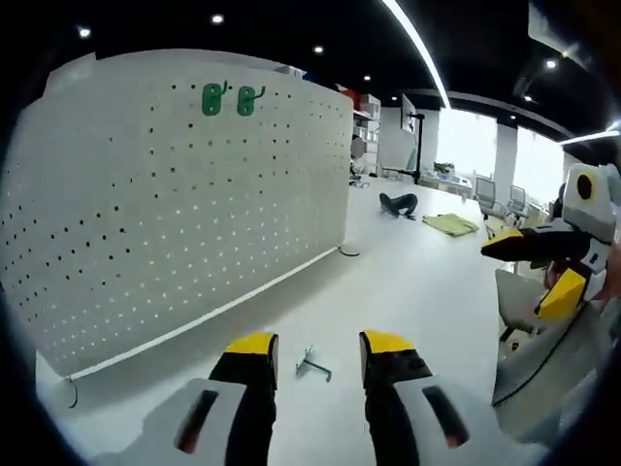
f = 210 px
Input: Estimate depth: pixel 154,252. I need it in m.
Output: 0.194 m
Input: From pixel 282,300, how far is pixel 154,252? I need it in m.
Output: 0.221 m
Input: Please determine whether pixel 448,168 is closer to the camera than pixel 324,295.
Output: No
